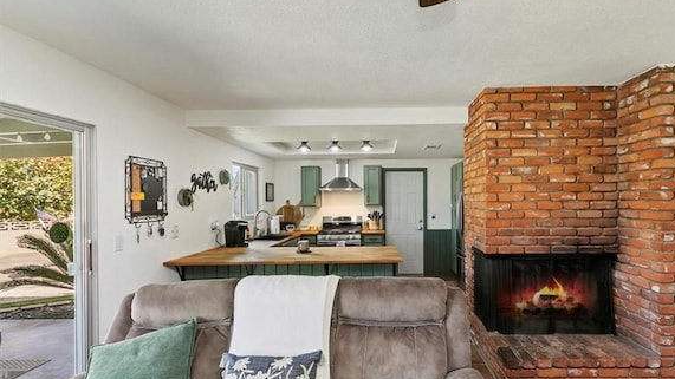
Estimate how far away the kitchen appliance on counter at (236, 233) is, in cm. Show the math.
Endpoints: (236, 219), (236, 247)
True size ≈ 32.9 cm
Apparent size = 247 - 219 = 28 px
Focal length ≈ 360 px
Distance from the camera = focal length × true size / apparent size = 360 × 32.9 / 28 = 423.0 cm
